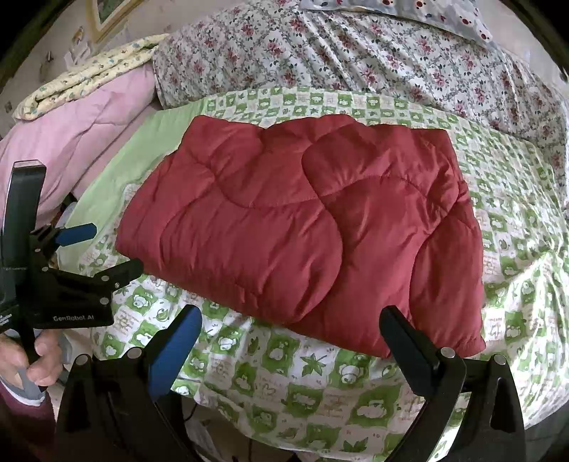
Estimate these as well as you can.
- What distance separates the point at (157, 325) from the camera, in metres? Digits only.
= 0.257
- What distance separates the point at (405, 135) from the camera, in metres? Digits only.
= 0.226
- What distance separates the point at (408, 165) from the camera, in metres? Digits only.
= 0.204
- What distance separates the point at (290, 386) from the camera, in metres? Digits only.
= 0.194
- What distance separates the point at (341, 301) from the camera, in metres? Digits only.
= 0.157
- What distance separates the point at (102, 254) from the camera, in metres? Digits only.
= 0.340
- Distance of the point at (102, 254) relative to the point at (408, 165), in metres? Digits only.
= 0.556
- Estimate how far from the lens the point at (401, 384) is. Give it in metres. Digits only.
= 0.147
